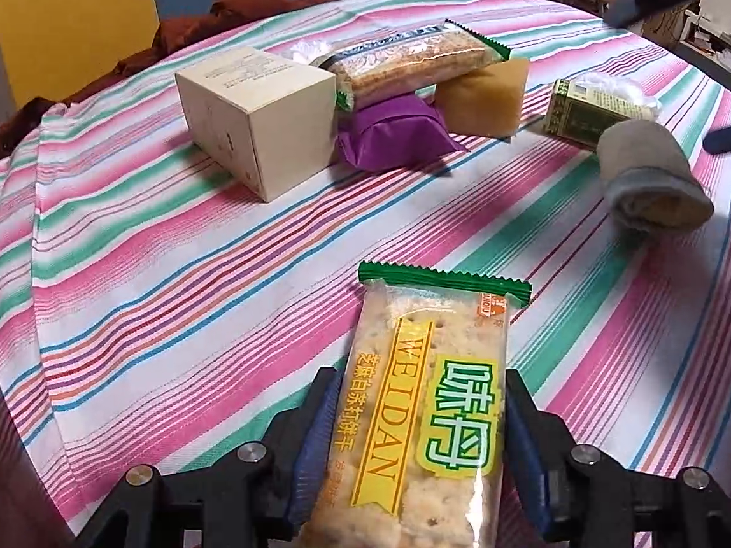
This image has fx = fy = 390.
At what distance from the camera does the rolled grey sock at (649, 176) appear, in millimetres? Somewhere near 162 millimetres.
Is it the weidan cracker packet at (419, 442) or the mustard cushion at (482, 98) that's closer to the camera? The weidan cracker packet is closer to the camera.
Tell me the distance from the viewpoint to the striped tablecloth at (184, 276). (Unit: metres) About 0.158 metres.
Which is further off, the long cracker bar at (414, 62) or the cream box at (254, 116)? The long cracker bar is the farther one.
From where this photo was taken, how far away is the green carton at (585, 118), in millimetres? About 235 millimetres.
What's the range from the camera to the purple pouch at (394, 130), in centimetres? Estimated at 20.0 centimetres.
